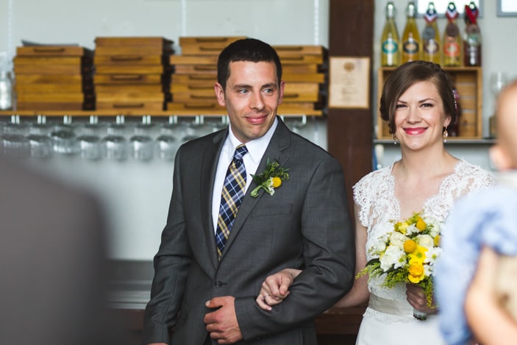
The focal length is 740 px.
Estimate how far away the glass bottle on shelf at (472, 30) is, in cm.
453.5
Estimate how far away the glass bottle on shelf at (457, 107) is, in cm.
460.9
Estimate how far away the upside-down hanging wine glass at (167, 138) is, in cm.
460.2
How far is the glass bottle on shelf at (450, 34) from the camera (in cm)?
451.6
